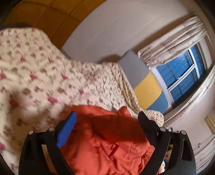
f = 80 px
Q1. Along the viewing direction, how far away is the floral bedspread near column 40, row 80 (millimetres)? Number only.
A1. 193

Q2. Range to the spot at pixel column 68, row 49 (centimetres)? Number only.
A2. 129.5

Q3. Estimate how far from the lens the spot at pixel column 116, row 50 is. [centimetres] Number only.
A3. 117.3

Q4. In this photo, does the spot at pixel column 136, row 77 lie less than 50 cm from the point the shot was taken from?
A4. No

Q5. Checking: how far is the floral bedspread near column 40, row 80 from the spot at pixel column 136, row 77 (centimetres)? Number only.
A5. 97.2

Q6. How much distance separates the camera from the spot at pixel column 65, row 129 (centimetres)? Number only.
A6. 7.8

